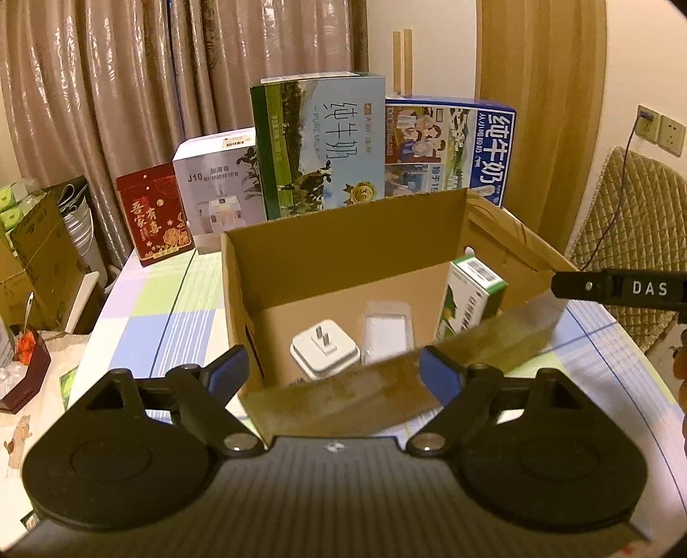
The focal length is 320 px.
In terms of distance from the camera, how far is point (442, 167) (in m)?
0.57

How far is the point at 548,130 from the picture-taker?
25.55 inches

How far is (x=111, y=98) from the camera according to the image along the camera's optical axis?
39.59 inches

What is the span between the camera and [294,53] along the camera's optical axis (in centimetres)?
111.5

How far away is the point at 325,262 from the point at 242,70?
1.16 metres

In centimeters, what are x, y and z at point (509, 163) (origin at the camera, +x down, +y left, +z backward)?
(-22.9, -36.2, -57.1)

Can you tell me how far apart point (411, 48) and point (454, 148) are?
499mm

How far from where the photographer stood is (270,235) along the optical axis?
36.7 centimetres

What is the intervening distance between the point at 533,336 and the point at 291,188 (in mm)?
409

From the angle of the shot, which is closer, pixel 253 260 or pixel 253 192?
pixel 253 260

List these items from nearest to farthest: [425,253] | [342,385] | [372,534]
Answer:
[372,534] < [342,385] < [425,253]

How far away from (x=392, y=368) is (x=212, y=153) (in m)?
0.41

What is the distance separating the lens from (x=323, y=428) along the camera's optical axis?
0.24 metres

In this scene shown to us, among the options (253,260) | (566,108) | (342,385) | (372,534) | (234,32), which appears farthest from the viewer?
(234,32)

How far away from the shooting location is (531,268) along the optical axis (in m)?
0.33

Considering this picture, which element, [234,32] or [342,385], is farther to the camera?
[234,32]

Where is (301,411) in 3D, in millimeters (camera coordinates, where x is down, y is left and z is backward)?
(98, 25, -212)

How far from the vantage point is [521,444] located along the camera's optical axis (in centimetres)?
5.3

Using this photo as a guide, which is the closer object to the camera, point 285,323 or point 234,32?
point 285,323

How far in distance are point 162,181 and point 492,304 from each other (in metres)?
0.51

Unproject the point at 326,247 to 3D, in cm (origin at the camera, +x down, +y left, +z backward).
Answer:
(-3.3, 1.3, -40.5)

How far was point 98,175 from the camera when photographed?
114.5cm

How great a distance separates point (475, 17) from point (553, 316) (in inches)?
24.58
